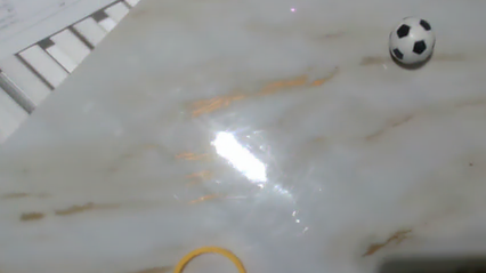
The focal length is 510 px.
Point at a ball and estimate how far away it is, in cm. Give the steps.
Position in the image: (411, 35)
Edge pixels: (411, 17), (411, 64)
Span in the image = 64 − 17 = 47 px
Physical span ≈ 3.5 cm
Distance from the camera = focal length × physical span ÷ span in the image = 510 × 3.5 ÷ 47 = 38.0 cm
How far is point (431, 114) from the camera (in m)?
0.428
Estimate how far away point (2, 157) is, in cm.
42.3
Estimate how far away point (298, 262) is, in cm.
42.3
